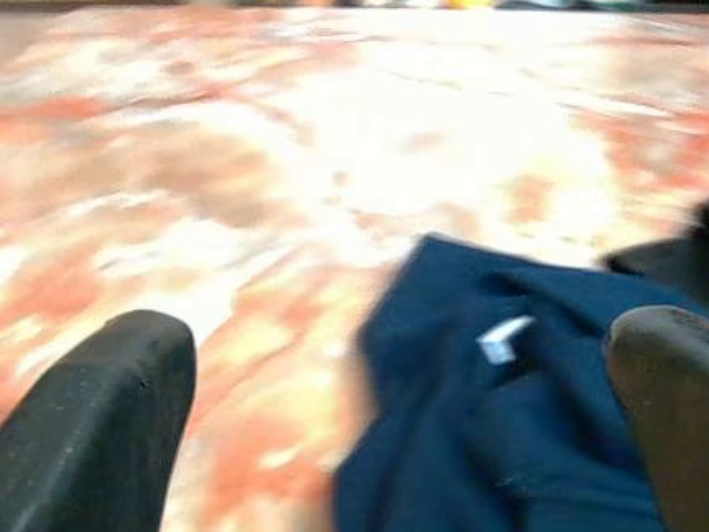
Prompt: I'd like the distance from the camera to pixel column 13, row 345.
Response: About 266 millimetres

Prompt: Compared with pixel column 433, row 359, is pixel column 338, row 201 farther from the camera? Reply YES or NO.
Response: YES

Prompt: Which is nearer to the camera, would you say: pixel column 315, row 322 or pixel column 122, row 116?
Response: Pixel column 315, row 322

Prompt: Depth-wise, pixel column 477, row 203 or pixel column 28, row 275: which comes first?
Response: Pixel column 28, row 275

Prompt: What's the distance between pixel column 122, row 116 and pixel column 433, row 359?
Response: About 334 millimetres

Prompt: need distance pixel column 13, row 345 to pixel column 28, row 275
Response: About 51 millimetres

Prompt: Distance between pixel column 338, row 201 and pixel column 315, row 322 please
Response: About 112 millimetres

